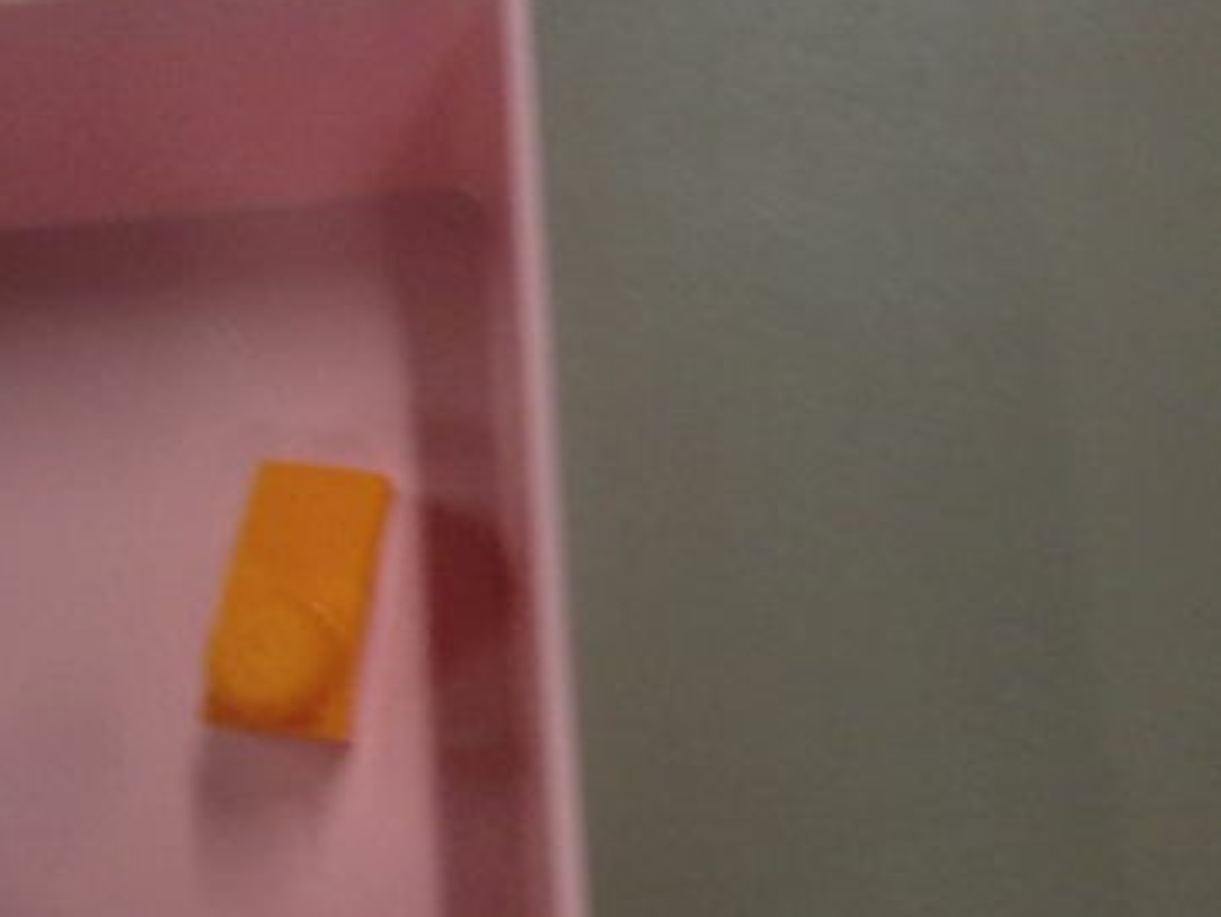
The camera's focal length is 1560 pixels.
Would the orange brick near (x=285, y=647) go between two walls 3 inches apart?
Yes
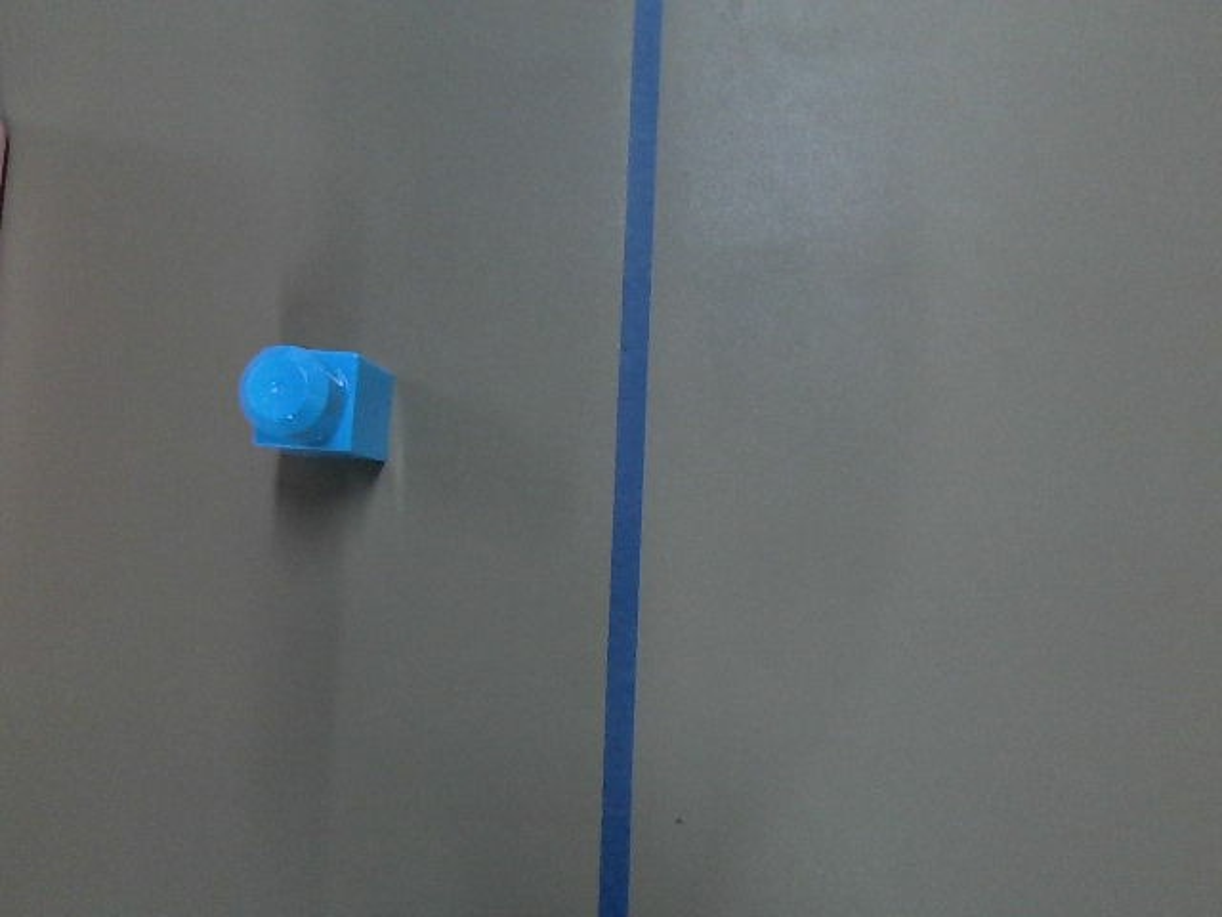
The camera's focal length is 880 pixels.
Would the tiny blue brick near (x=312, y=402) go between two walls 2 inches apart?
Yes
